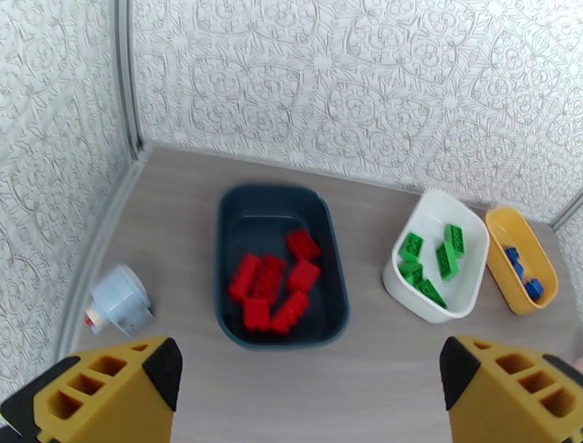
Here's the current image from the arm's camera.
To pass between the small red studded plastic brick at (302, 245) and the green brick at (454, 236) without going around either, which side of the green brick at (454, 236) should the fingers skim past, left or right? Format: JSON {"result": "left"}
Rotate the picture 90 degrees anticlockwise: which edge, top or bottom, is the green brick at (454, 236) now closer to? Format: JSON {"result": "top"}
